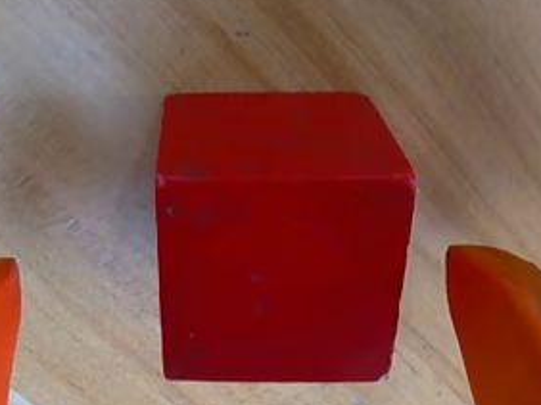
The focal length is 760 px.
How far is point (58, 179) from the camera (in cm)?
15.9
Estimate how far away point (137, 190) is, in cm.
16.0
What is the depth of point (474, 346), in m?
0.128
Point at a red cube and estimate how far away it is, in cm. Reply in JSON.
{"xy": [284, 235], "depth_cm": 11.7}
